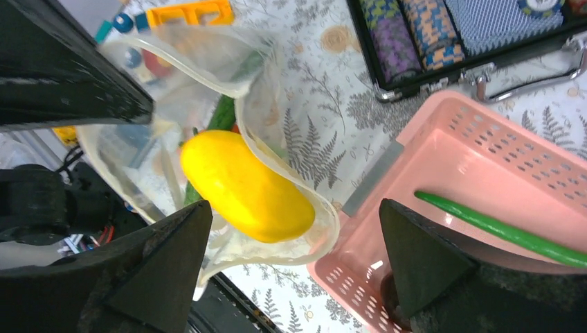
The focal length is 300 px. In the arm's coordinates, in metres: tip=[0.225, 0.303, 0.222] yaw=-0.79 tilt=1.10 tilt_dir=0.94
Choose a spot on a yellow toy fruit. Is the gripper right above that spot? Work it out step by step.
Yellow toy fruit: at (257, 200)
Going straight down, the gripper lands at: (341, 216)
Gap right in the picture ≈ -0.050 m
Gap up in the picture ≈ 0.010 m
Picture right, in the arm's axes = (cos(yaw), sin(yaw)) = (cos(-0.79), sin(-0.79)) = (0.704, -0.710)
Picture up, in the arm's axes = (-sin(yaw), cos(yaw)) = (0.710, 0.704)
Move = gap right * picture right + gap up * picture up = -0.050 * (0.704, -0.710) + 0.010 * (0.710, 0.704) = (-0.028, 0.043) m
Target = tip + move = (0.225, 0.303) + (-0.028, 0.043) = (0.197, 0.346) m
Distance to move = sqrt((-0.028)^2 + 0.043^2) = 0.051 m
Lined up (within 0.02 m)? 0.051 >= 0.02, so no
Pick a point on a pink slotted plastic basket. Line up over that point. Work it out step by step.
Pink slotted plastic basket: at (473, 159)
Going straight down, the gripper lands at: (341, 216)
Gap right in the picture ≈ 0.132 m
Gap up in the picture ≈ 0.062 m
Picture right, in the arm's axes = (cos(yaw), sin(yaw)) = (cos(-0.79), sin(-0.79)) = (0.704, -0.710)
Picture up, in the arm's axes = (-sin(yaw), cos(yaw)) = (0.710, 0.704)
Move = gap right * picture right + gap up * picture up = 0.132 * (0.704, -0.710) + 0.062 * (0.710, 0.704) = (0.137, -0.050) m
Target = tip + move = (0.225, 0.303) + (0.137, -0.050) = (0.362, 0.253) m
Distance to move = sqrt(0.137^2 + (-0.050)^2) = 0.146 m
Lined up already (within 0.02 m)? 0.146 >= 0.02, so no
